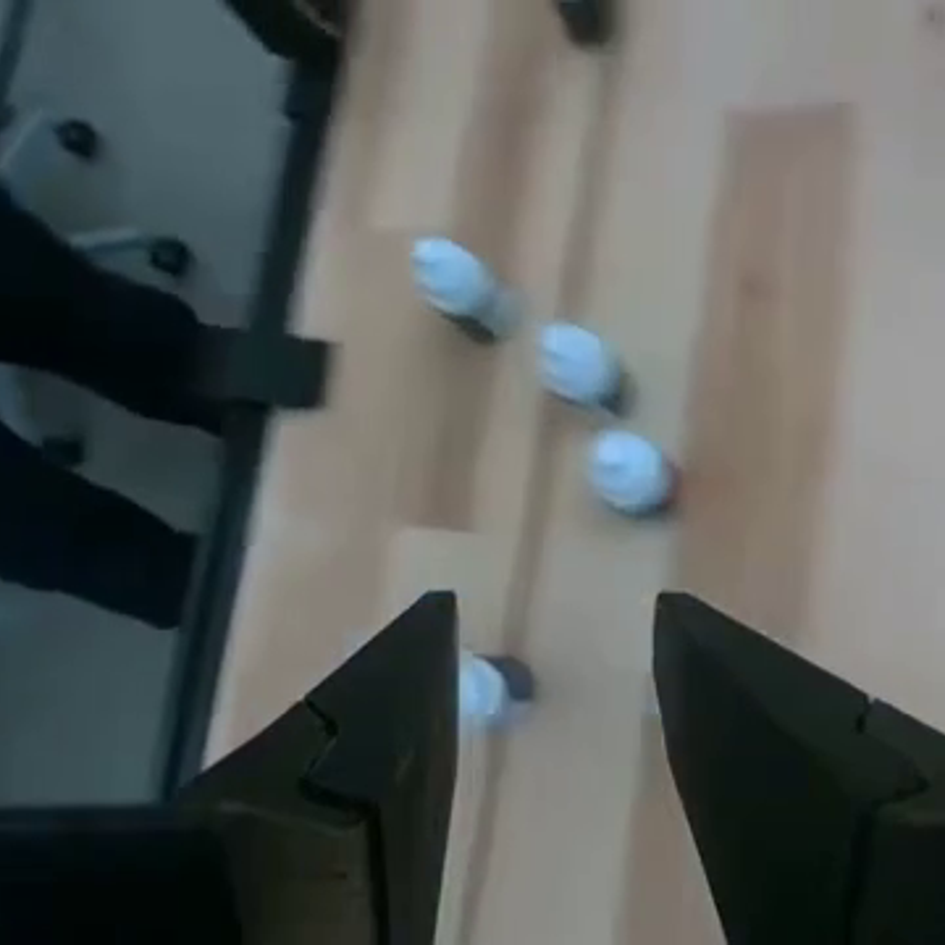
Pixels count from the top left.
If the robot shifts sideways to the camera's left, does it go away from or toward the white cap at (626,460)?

Away from

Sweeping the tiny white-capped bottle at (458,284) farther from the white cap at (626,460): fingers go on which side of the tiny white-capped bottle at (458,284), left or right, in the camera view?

Right

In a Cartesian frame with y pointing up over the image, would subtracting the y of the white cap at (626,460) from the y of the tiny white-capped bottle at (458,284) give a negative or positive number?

Positive

